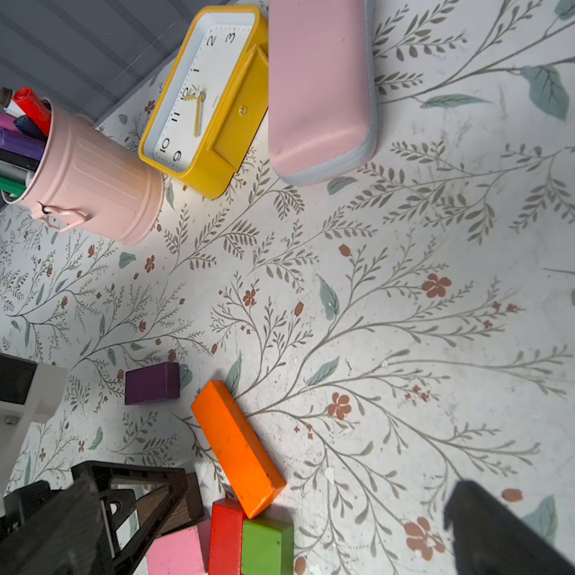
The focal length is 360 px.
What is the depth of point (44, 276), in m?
0.514
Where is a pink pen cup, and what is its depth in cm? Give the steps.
Location: (93, 186)
Edges: (72, 228), (115, 142)
Apparent size = √((115 - 72)² + (228 - 142)²) = 96 px
Actual size ≈ 8.7 cm
Depth = focal length · actual size / apparent size = 360 · 8.7 / 96 = 32.6 cm
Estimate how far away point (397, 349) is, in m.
0.216
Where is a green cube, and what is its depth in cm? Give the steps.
Location: (268, 535)
Edges: (241, 551), (292, 553)
Apparent size = √((292 - 241)² + (553 - 551)²) = 51 px
Actual size ≈ 3.3 cm
Depth = focal length · actual size / apparent size = 360 · 3.3 / 51 = 23.3 cm
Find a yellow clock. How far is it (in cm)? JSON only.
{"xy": [214, 100], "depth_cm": 31.4}
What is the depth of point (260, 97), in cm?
30.7
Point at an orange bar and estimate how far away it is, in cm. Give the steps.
Location: (257, 482)
Edges: (201, 391), (269, 504)
Apparent size = √((269 - 201)² + (504 - 391)²) = 132 px
Actual size ≈ 9.0 cm
Depth = focal length · actual size / apparent size = 360 · 9.0 / 132 = 24.5 cm
